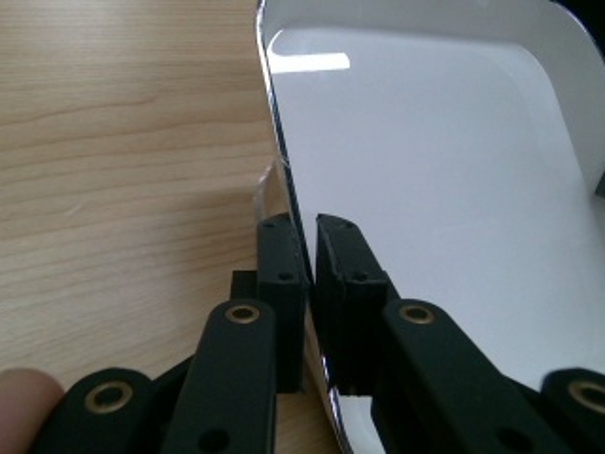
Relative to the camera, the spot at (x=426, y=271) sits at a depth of 14.7 centimeters.
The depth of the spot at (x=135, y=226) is 15.0 centimeters.
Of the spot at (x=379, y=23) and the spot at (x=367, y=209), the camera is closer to the spot at (x=367, y=209).
